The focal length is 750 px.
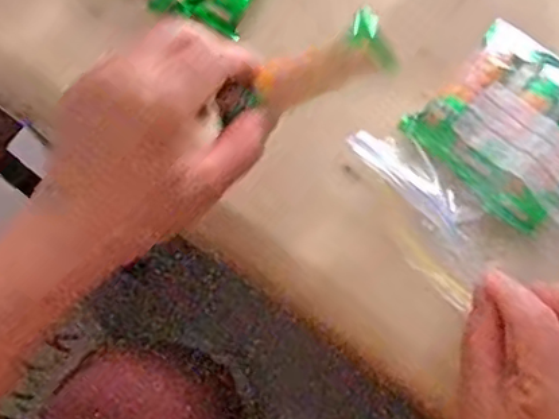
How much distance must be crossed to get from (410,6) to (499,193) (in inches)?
5.79

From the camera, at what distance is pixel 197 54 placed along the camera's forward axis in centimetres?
32.6

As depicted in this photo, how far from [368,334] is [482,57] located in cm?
16.7

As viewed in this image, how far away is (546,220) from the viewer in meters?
0.38

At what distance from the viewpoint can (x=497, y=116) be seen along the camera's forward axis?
15.93 inches

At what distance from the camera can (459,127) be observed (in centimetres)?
40.4

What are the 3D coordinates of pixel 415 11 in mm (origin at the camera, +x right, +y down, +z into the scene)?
(86, -125, 465)

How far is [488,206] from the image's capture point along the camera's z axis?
1.275 feet

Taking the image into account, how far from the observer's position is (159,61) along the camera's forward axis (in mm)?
317

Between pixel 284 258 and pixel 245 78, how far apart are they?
0.362ft

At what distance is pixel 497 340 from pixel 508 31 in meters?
0.18

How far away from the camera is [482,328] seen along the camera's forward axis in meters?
0.35

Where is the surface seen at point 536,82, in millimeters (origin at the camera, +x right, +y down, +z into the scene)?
(144, -71, 410)

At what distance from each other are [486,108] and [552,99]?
0.123ft

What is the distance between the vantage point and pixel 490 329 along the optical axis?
350 mm

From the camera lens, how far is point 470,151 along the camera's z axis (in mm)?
399

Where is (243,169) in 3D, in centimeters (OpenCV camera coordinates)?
(-1.6, -1.9, 34.9)
